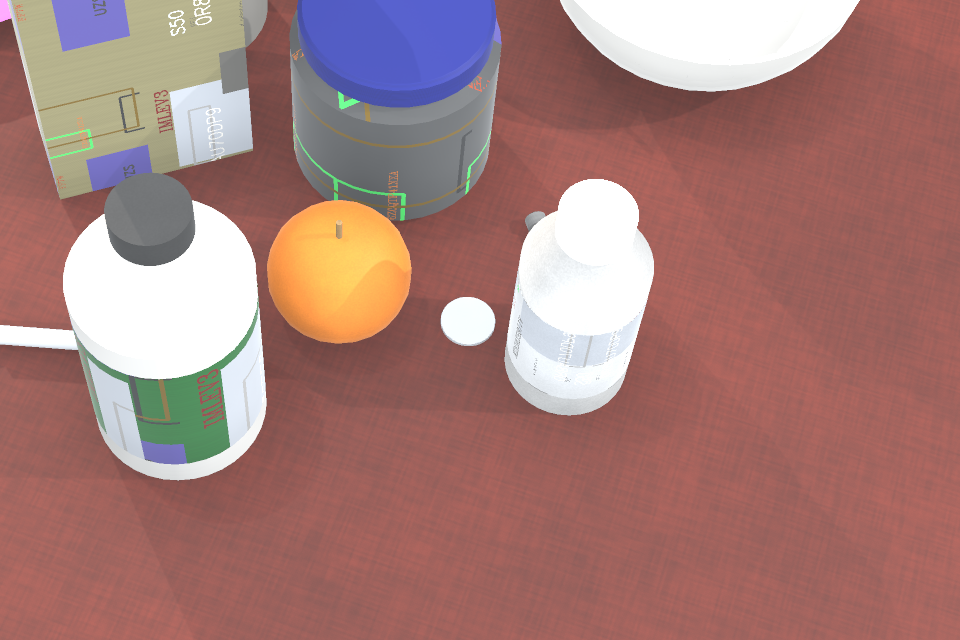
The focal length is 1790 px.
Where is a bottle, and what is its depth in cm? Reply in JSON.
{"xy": [579, 300], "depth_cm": 67.3}
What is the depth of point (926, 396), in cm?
76.1
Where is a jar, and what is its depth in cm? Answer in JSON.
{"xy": [394, 99], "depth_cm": 71.1}
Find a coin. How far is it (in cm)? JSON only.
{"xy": [467, 321], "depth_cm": 76.2}
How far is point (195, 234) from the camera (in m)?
0.627
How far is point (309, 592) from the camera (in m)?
0.699
